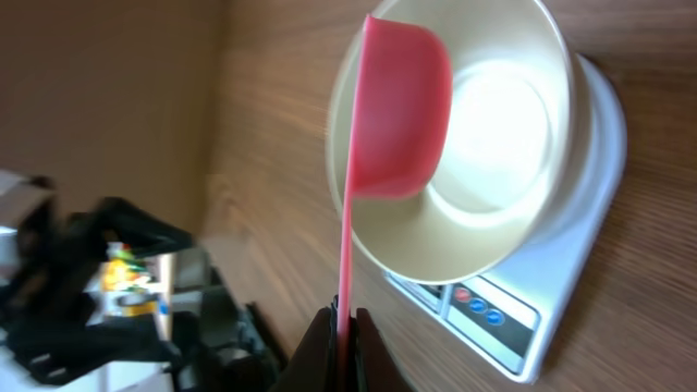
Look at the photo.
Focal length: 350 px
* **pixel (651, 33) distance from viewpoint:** 19.0 cm
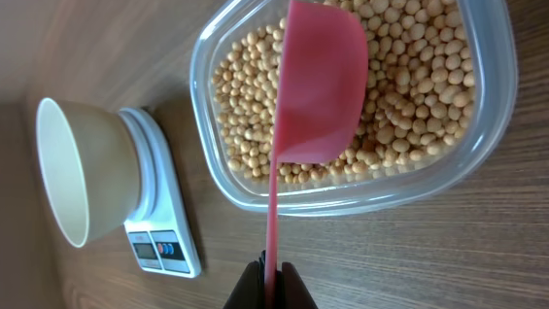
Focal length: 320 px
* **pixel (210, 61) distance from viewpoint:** 19.6 cm
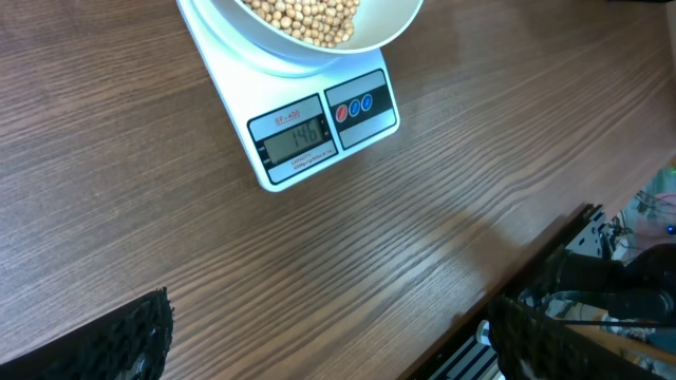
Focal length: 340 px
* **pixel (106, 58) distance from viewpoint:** 23.0 cm
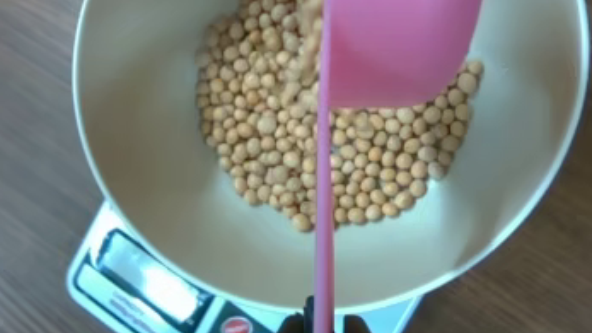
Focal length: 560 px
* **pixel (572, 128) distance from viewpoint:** 15.4 cm
